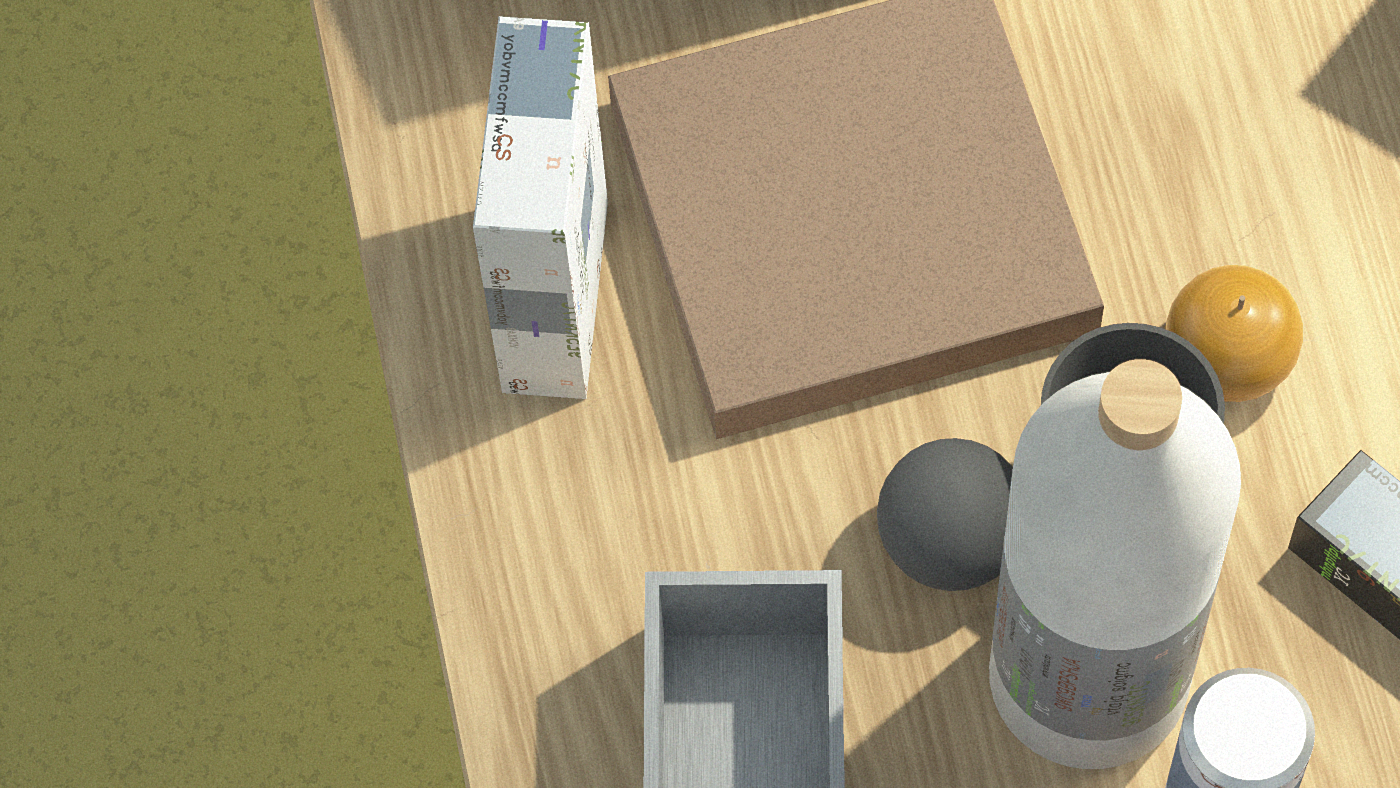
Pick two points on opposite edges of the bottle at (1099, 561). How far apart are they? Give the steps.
Actual span: about 8.5 cm
Edge pixels: (1003, 548), (1218, 579)
Span in pixels = sqrt((1218 - 1003)^2 + (579 - 548)^2) = 217 px
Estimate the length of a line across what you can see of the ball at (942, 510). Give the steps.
Actual span: about 6.5 cm
Edge pixels: (933, 587), (951, 438)
Span in pixels = sqrt((951 - 933)^2 + (587 - 438)^2) = 150 px
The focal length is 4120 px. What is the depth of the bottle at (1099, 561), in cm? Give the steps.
Distance from the camera = focal length * actual span / span in pixels = 4120 * 8.5 / 217 = 161.4 cm
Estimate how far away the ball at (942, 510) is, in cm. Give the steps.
Distance from the camera = focal length * actual span / span in pixels = 4120 * 6.5 / 150 = 178.5 cm
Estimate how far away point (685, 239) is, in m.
1.86
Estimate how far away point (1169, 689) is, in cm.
172.0
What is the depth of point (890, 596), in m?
1.82
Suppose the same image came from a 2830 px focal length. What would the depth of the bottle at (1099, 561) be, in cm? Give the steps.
Distance from the camera = focal length * actual span / span in pixels = 2830 * 8.5 / 217 = 110.9 cm
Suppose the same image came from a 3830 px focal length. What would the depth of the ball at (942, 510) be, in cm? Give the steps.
Distance from the camera = focal length * actual span / span in pixels = 3830 * 6.5 / 150 = 166.0 cm
